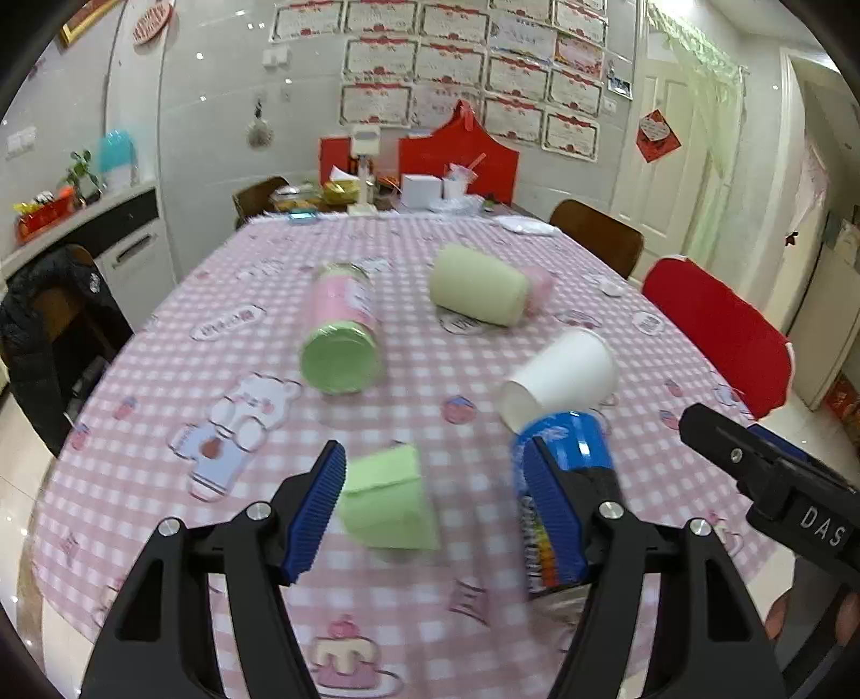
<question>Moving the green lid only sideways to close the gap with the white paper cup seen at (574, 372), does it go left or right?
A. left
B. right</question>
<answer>B</answer>
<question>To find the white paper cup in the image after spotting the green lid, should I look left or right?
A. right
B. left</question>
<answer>A</answer>
